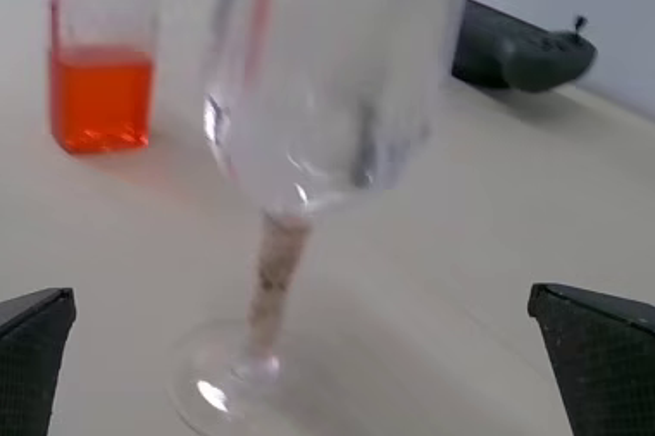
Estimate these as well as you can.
Q: Please work out how wide the drink at pixel column 100, row 81 is. [mm]
A: 54
Q: Tell me how far into the scene the drink at pixel column 100, row 81 sits, measured from the camera. [mm]
A: 369
